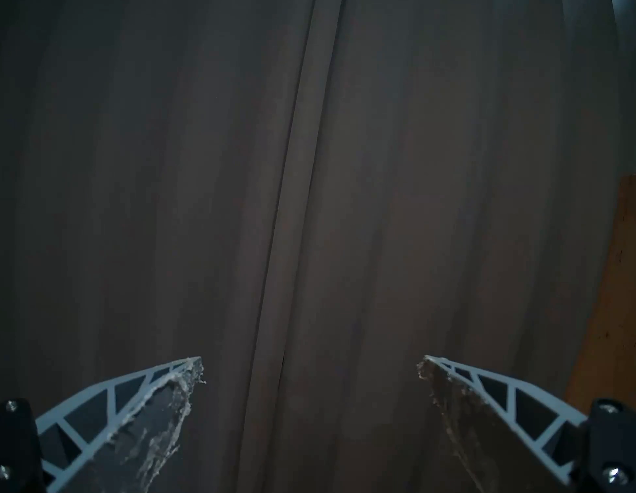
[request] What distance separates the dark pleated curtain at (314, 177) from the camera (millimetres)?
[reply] Approximately 774 millimetres.
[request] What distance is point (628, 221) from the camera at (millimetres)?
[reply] Approximately 244 millimetres.
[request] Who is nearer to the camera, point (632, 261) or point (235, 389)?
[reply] Point (632, 261).
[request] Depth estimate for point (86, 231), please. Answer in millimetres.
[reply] Approximately 742 millimetres.
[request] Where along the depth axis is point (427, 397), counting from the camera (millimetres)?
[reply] Approximately 820 millimetres.
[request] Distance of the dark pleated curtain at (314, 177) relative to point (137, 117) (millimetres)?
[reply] Approximately 450 millimetres.
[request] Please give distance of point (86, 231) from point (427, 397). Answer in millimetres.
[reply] Approximately 990 millimetres.
